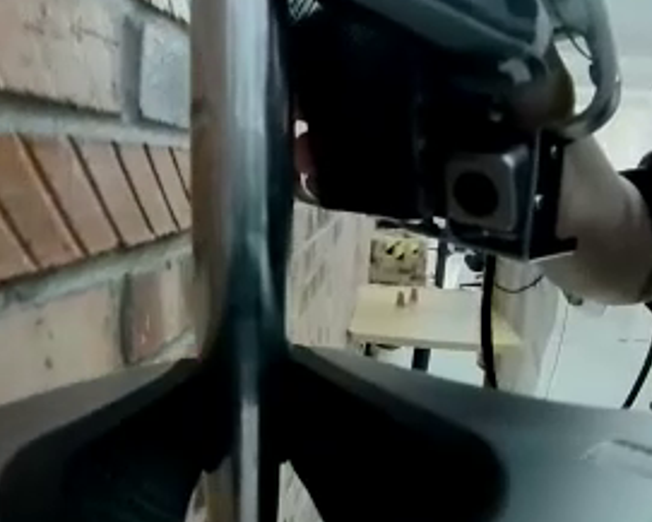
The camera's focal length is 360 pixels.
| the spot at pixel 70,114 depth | 104 millimetres |
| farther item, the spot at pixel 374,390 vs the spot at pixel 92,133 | the spot at pixel 92,133 |
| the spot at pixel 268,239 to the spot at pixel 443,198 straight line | 92 millimetres |
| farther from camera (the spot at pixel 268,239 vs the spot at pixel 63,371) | the spot at pixel 63,371 |
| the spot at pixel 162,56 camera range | 151 millimetres |
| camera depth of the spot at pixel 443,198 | 150 millimetres |
